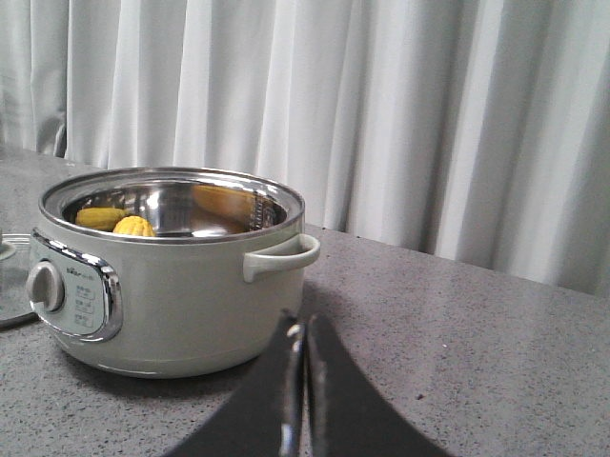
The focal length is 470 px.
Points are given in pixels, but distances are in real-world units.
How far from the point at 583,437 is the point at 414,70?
50.1 centimetres

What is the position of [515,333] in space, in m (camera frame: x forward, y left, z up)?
(0.531, -0.233, -0.130)

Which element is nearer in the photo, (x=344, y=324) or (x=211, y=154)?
(x=344, y=324)

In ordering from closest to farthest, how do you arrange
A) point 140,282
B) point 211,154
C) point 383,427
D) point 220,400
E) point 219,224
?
point 383,427 → point 140,282 → point 220,400 → point 219,224 → point 211,154

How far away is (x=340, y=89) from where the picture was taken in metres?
0.753

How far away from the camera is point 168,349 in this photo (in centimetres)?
36.7

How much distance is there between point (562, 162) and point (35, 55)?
3.503ft

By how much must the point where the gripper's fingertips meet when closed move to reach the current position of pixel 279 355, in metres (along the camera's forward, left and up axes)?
(-0.026, 0.006, 0.005)

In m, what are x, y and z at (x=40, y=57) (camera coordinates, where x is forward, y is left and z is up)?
(1.042, 0.594, 0.356)

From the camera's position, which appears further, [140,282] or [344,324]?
[344,324]

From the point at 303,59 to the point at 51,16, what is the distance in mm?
636

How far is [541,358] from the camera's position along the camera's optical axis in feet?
1.595

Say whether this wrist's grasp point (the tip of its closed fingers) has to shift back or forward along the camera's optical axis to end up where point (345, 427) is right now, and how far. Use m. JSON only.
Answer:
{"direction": "back", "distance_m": 0.050}

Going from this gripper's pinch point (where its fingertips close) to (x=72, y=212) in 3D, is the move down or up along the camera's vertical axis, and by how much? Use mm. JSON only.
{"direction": "up", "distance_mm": 37}

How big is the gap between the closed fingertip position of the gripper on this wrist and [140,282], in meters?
0.265

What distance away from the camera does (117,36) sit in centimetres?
91.3

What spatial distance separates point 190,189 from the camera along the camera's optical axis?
552 mm

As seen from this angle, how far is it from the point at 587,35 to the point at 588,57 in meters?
0.027

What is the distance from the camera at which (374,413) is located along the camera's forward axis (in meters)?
0.071

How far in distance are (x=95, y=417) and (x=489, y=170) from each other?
0.581 m

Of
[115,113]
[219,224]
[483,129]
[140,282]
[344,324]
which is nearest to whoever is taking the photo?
[140,282]

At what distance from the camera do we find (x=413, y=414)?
38.8cm

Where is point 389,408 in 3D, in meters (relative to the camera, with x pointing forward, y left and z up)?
(0.073, -0.013, -0.030)

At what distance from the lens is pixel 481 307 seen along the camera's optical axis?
586 millimetres

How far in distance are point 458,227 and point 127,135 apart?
2.233 ft

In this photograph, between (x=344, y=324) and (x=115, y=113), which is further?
(x=115, y=113)

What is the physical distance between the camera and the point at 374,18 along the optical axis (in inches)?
27.35
